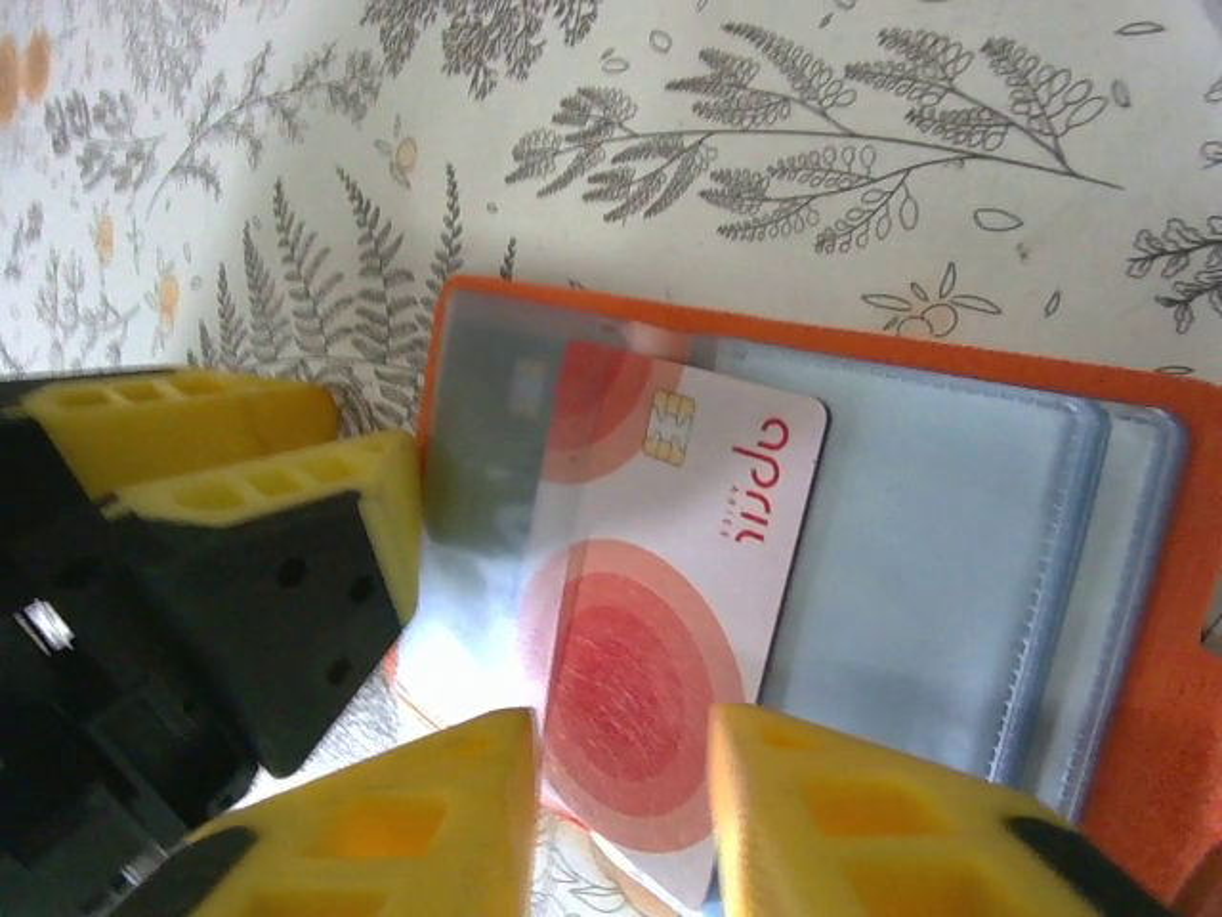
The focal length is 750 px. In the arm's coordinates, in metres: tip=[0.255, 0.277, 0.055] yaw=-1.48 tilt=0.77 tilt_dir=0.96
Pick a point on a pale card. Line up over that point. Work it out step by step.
Pale card: pixel (659, 633)
Where the gripper would land: (749, 680)
Error right in the picture ≈ -0.019 m
Error up in the picture ≈ 0.005 m
Picture right, in the arm's axes = (cos(yaw), sin(yaw)) = (cos(-1.48), sin(-1.48)) = (0.091, -0.996)
Picture up, in the arm's axes = (-sin(yaw), cos(yaw)) = (0.996, 0.091)
Move = error right · picture right + error up · picture up = -0.019 · (0.091, -0.996) + 0.005 · (0.996, 0.091) = (0.003, 0.019) m
New position = tip + move = (0.255, 0.277) + (0.003, 0.019) = (0.258, 0.296) m
Length of the move = √(0.003² + 0.019²) = 0.019 m
Lined up to begin with (within 0.02 m)? 0.019 < 0.02, so yes
